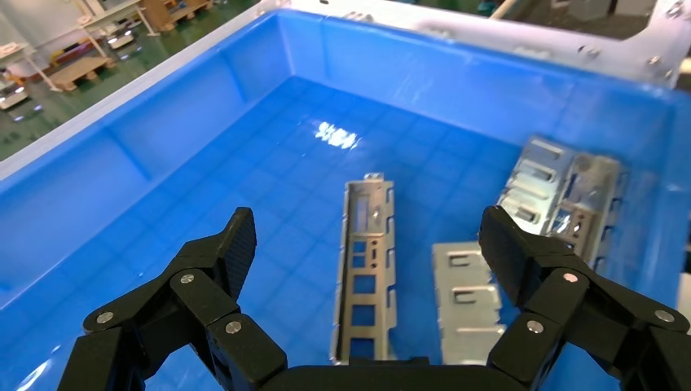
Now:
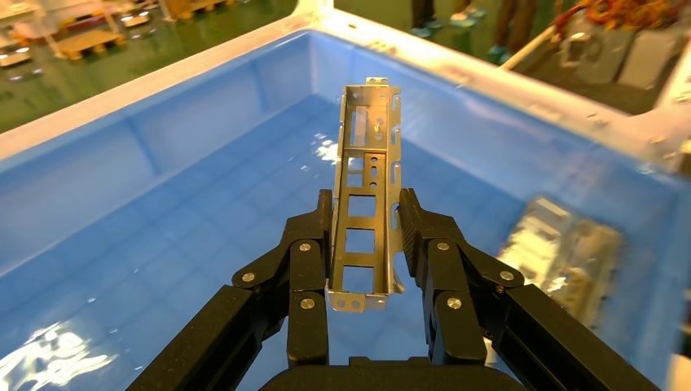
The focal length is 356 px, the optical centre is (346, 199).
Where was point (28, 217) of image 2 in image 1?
[30, 239]
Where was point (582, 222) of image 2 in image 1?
[578, 156]
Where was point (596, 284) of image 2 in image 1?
[602, 216]
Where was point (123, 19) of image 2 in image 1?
[109, 41]
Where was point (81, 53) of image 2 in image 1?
[75, 83]
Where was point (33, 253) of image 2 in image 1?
[43, 273]
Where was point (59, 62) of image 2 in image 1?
[56, 95]
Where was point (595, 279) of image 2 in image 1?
[599, 211]
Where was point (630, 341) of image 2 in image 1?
[637, 268]
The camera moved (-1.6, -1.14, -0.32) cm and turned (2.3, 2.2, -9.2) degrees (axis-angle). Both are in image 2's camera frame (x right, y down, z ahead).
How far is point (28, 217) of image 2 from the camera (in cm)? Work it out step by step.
Match in image 1: (30, 239)
Lens distortion: small
Corrected for the turn = (30, 239) rotated by (-2.3, -2.2, 9.2) degrees = (0, 201)
Parallax in x = 0 - 28 = -28 px
Pixels from centre = 0 - 346 = -346 px
Depth = (focal length × move right - pixels from centre × move ahead) / parallax = (356 × (-1.6) - (-346) × (-0.32)) / (-28) = (-569.6 - 110.72) / (-28) = -680.32 / (-28) = 24.3 cm
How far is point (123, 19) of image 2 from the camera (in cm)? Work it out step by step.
Match in image 1: (109, 41)
Lens distortion: small
Corrected for the turn = (109, 41) rotated by (-2.3, -2.2, 9.2) degrees = (121, 17)
Parallax in x = 121 - 123 = -2 px, too small to triangulate
Depth by eye ≈ 333.1 cm
